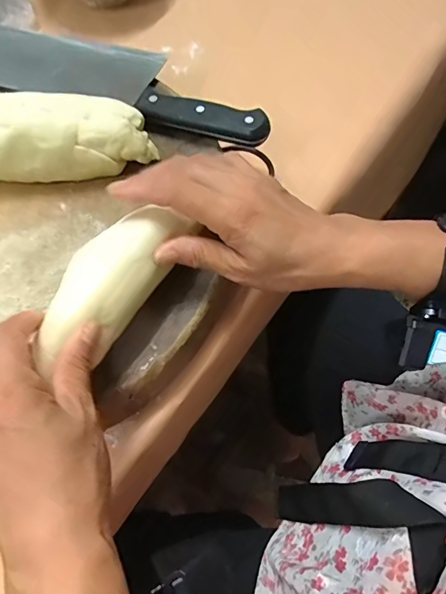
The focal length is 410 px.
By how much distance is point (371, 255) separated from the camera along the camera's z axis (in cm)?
25.7

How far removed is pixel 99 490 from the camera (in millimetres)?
191

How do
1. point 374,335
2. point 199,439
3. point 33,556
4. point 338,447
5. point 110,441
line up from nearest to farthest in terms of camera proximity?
point 33,556, point 110,441, point 338,447, point 374,335, point 199,439

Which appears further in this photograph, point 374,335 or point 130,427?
point 374,335

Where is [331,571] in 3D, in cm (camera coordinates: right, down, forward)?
(7.8, 19.7, 27.0)

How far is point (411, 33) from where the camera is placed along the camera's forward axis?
448mm

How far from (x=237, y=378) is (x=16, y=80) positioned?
25.95 inches

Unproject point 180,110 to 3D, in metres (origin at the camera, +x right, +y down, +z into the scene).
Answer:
(-0.032, -0.147, 0.353)

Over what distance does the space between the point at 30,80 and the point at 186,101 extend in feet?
0.512

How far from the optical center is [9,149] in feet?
1.059

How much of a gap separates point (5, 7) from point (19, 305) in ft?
1.204

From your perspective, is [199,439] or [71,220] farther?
[199,439]

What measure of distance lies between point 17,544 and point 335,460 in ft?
0.883

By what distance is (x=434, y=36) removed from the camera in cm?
43.1

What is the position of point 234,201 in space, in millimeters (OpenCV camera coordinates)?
(8, -54, 251)

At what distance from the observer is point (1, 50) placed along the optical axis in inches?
16.70

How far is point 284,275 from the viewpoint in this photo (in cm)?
26.4

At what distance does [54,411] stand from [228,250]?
0.136m

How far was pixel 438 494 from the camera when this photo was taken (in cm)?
24.2

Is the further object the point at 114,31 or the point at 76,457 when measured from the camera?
the point at 114,31

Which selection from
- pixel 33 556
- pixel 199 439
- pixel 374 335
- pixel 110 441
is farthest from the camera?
pixel 199 439

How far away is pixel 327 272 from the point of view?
262mm

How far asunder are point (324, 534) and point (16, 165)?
370 mm
